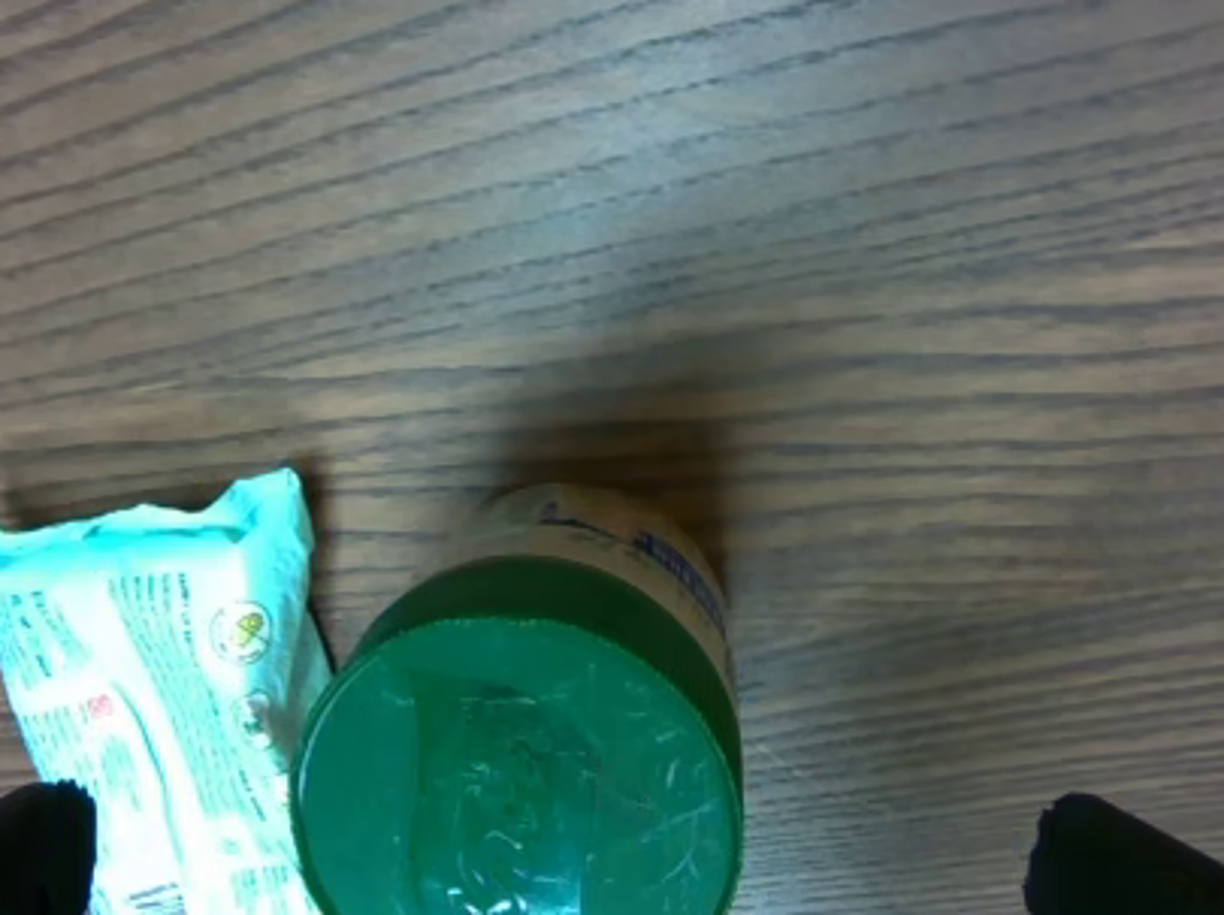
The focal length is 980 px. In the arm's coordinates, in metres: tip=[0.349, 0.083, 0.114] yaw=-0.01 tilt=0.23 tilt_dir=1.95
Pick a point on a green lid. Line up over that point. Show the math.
Green lid: pixel (521, 747)
Going straight down, the gripper lands at: (592, 688)
Gap right in the image ≈ -0.009 m
Gap up in the image ≈ -0.008 m
Image right, in the arm's axes = (cos(yaw), sin(yaw)) = (cos(-0.01), sin(-0.01)) = (1.000, -0.010)
Image up, in the arm's axes = (-sin(yaw), cos(yaw)) = (0.010, 1.000)
Move = gap right * image right + gap up * image up = -0.009 * (1.000, -0.010) + (-0.008) * (0.010, 1.000) = (-0.009, -0.008) m
Goal = tip + move = (0.349, 0.083) + (-0.009, -0.008) = (0.340, 0.075) m
Length of the move = sqrt((-0.009)^2 + (-0.008)^2) = 0.012 m
Lined up to begin with (within 0.02 m)? 0.012 < 0.02, so yes
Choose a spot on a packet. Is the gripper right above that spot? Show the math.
Packet: pixel (143, 602)
Going straight down, the gripper lands at: (592, 688)
Gap right in the image ≈ -0.095 m
Gap up in the image ≈ -0.013 m (measured parallel to the ground, though from here the point appears above the landing spot)
Image right, in the arm's axes = (cos(yaw), sin(yaw)) = (cos(-0.01), sin(-0.01)) = (1.000, -0.010)
Image up, in the arm's axes = (-sin(yaw), cos(yaw)) = (0.010, 1.000)
Move = gap right * image right + gap up * image up = -0.095 * (1.000, -0.010) + (-0.013) * (0.010, 1.000) = (-0.095, -0.012) m
Goal = tip + move = (0.349, 0.083) + (-0.095, -0.012) = (0.254, 0.071) m
Length of the move = sqrt((-0.095)^2 + (-0.012)^2) = 0.096 m
Lined up (within 0.02 m)? 0.096 >= 0.02, so no
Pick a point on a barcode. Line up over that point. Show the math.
Barcode: pixel (158, 904)
Going straight down, the gripper lands at: (592, 688)
Gap right in the image ≈ -0.105 m
Gap up in the image ≈ -0.090 m
Image right, in the arm's axes = (cos(yaw), sin(yaw)) = (cos(-0.01), sin(-0.01)) = (1.000, -0.010)
Image up, in the arm's axes = (-sin(yaw), cos(yaw)) = (0.010, 1.000)
Move = gap right * image right + gap up * image up = -0.105 * (1.000, -0.010) + (-0.090) * (0.010, 1.000) = (-0.106, -0.089) m
Goal = tip + move = (0.349, 0.083) + (-0.106, -0.089) = (0.243, -0.006) m
Length of the move = sqrt((-0.106)^2 + (-0.089)^2) = 0.138 m
Lined up to begin with (within 0.02 m)? 0.138 >= 0.02, so no
